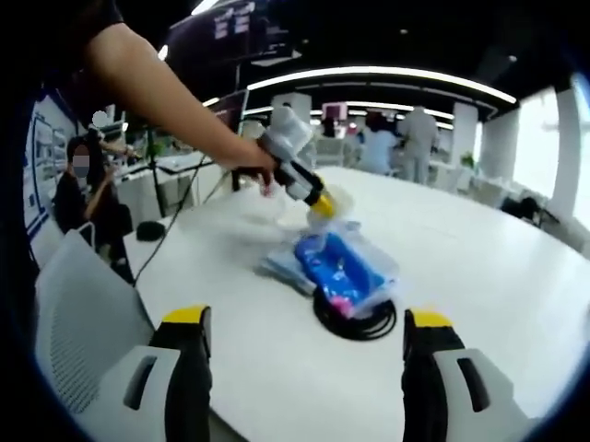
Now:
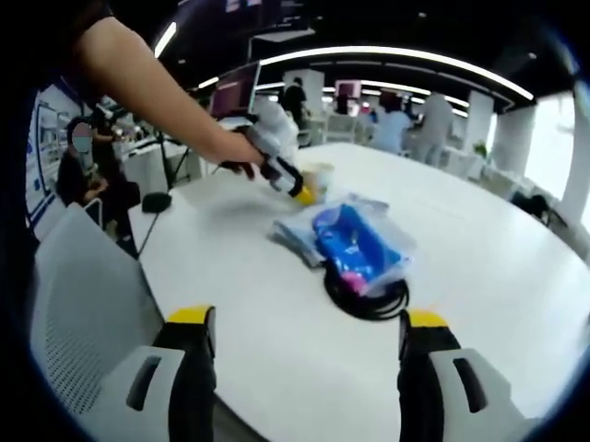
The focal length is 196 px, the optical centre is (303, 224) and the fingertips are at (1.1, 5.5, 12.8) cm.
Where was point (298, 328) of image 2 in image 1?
[290, 351]
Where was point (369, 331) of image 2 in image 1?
[358, 351]
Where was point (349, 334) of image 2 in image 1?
[339, 354]
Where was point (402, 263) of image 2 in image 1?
[387, 285]
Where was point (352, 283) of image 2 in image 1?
[340, 306]
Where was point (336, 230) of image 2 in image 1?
[324, 258]
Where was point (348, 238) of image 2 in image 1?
[335, 264]
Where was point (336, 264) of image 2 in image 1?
[324, 290]
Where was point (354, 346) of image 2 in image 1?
[344, 365]
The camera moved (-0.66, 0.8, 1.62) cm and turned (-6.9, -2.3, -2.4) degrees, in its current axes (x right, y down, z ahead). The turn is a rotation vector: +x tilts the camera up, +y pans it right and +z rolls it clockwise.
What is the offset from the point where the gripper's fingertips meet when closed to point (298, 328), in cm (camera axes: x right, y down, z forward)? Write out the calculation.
In image 1: (290, 351)
Lens distortion: too large to triangulate
Estimated depth ≈ 18.6 cm
Right of the camera ≈ -0.6 cm
Down from the camera ≈ 11.0 cm
Offset = (right, down, depth) − fingertips = (-0.6, 11.0, 18.6) − (1.1, 5.5, 12.8) = (-1.7, 5.5, 5.8) cm
Between the fingers? no
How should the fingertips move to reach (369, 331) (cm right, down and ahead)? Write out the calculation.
In image 1: (358, 351)
Lens distortion: too large to triangulate
Estimated depth ≈ 18.1 cm
Right of the camera ≈ 7.1 cm
Down from the camera ≈ 11.7 cm
Offset = (right, down, depth) − fingertips = (7.1, 11.7, 18.1) − (1.1, 5.5, 12.8) = (6.0, 6.2, 5.3) cm
Between the fingers? no
